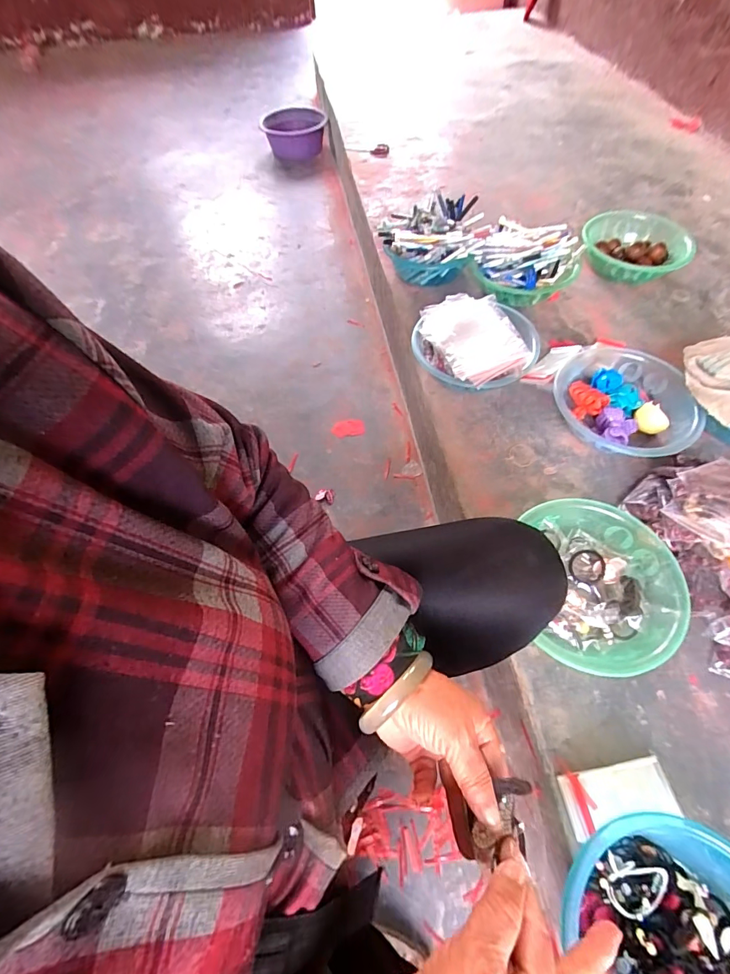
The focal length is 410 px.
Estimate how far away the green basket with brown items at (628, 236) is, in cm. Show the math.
Edges: (583, 247), (696, 247)
True span ≈ 26.3 cm
Span in the image = 696 - 583 = 113 px
Depth = focal length * true span / span in the image = 410 * 26.3 / 113 = 95.4 cm
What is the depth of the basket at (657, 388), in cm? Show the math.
Edges: (554, 402), (697, 402)
True span ≈ 25.8 cm
Span in the image = 697 - 554 = 143 px
Depth = focal length * true span / span in the image = 410 * 25.8 / 143 = 74.0 cm
